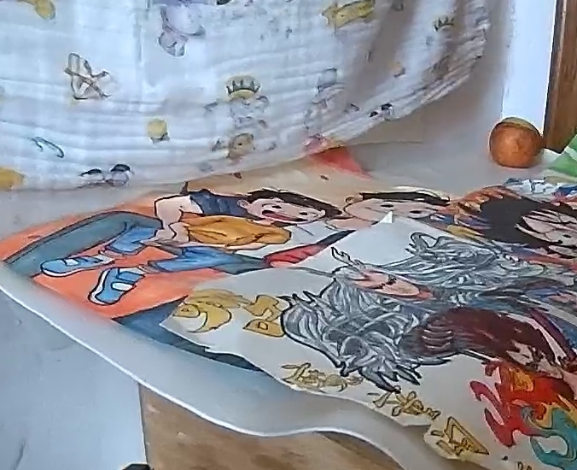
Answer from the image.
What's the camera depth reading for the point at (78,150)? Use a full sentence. The distance between the lens and the point at (78,150) is 38.6 centimetres.
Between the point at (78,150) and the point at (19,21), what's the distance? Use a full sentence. Going straight from the point at (78,150) to the point at (19,21) covers 9.2 centimetres.
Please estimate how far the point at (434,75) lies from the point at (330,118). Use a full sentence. A string stretched from the point at (434,75) to the point at (330,118) would measure 17.0 centimetres.
